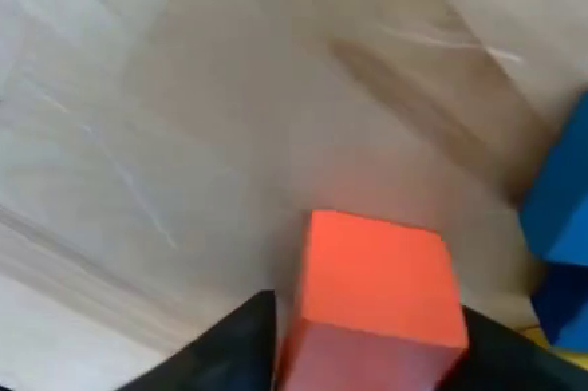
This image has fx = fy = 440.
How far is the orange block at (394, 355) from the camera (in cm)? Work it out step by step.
Actual size: about 3.0 cm
Opposite edges: (291, 333), (450, 367)
Size in the image = sqrt((450 - 291)^2 + (367 - 333)^2) = 163 px
Depth = focal length * actual size / size in the image = 440 * 3.0 / 163 = 8.1 cm
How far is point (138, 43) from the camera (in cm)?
7.8
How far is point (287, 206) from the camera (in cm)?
9.7
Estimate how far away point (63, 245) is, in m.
0.111
